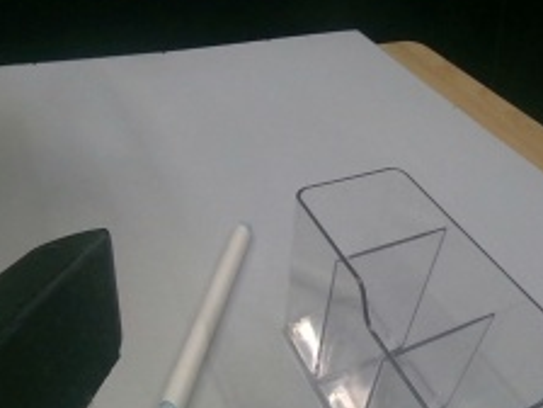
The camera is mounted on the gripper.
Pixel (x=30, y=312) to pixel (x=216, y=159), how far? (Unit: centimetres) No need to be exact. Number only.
37

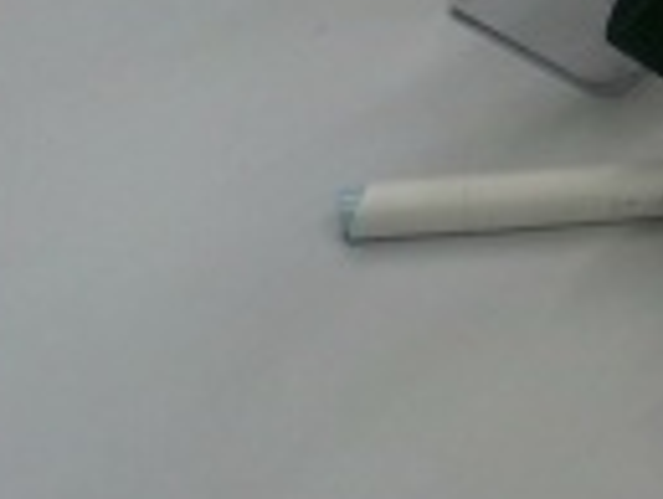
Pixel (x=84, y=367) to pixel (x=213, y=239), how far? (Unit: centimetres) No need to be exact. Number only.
4

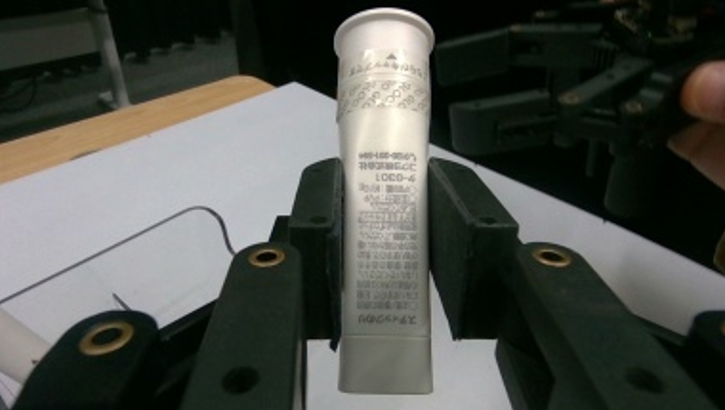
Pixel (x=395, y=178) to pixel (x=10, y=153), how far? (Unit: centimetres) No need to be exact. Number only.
44

